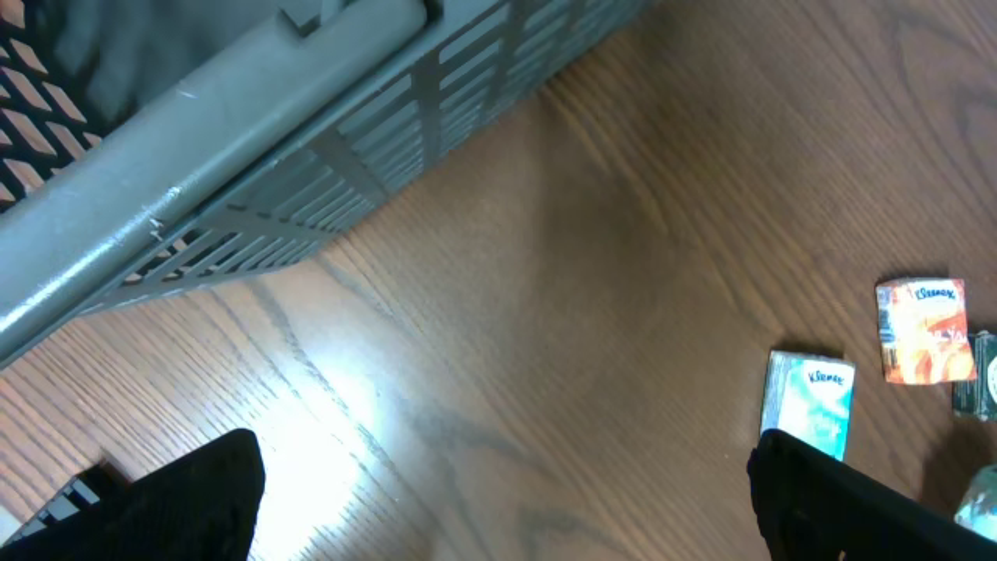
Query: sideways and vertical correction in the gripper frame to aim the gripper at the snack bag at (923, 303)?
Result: 29.8cm to the right, 9.7cm down
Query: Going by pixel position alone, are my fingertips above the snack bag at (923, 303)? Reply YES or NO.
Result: NO
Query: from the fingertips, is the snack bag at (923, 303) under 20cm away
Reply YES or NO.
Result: NO
